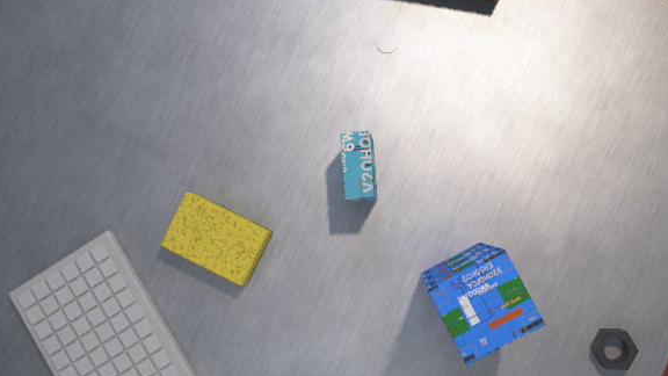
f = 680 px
In this image, the depth of the nut located at 626,352 is roughly 27.4 inches.
The distance separating the box located at 481,301 and the point at 6,217 is roughly 21.5 inches.
Measured from the camera, the farther of the point at 251,221 and the box located at 481,301 is the point at 251,221.
From the lens, the point at 6,217 is about 31.0 inches away.
